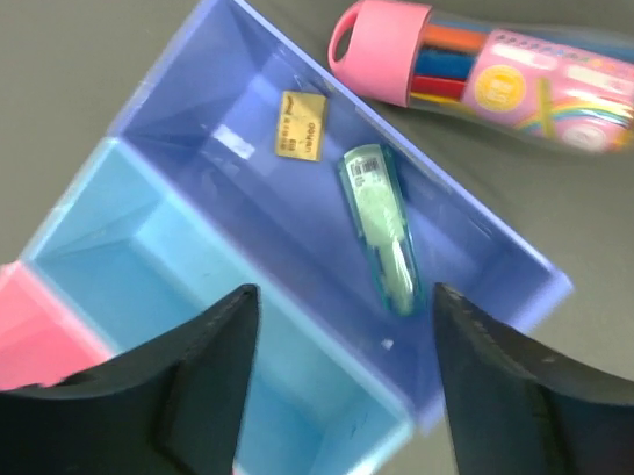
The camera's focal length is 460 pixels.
[INFO] nearest to cam (the tiny tan block at pixel (301, 141)|the light blue bin at pixel (184, 271)): tiny tan block
[INFO] the purple-blue bin at pixel (225, 96) to the light blue bin at pixel (184, 271) straight line (centimeters): 10.0
[INFO] the pink bin at pixel (4, 329) or the spot at (474, 210) farther away: pink bin at pixel (4, 329)
[INFO] the purple-blue bin at pixel (225, 96) observed depth (centimeters): 23.0
[INFO] closer to viewer the spot at (416, 378) vs the spot at (29, 364): spot at (416, 378)
[INFO] the spot at (412, 282) observed depth (centimeters): 22.1
[INFO] the spot at (249, 289) camera distance (centimeters): 14.2
